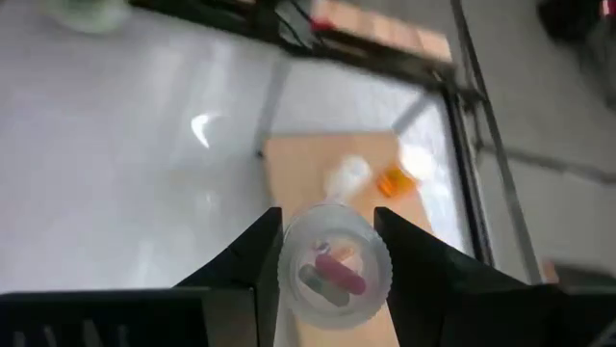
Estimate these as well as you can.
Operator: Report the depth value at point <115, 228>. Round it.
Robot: Close to 34cm.
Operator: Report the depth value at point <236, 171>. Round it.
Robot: Close to 41cm.
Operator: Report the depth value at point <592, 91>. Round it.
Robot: Close to 265cm.
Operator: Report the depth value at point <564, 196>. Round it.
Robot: Close to 196cm.
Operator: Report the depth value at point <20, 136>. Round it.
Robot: Close to 36cm.
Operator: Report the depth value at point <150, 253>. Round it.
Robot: Close to 34cm.
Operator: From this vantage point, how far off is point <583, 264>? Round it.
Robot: Depth: 173cm.
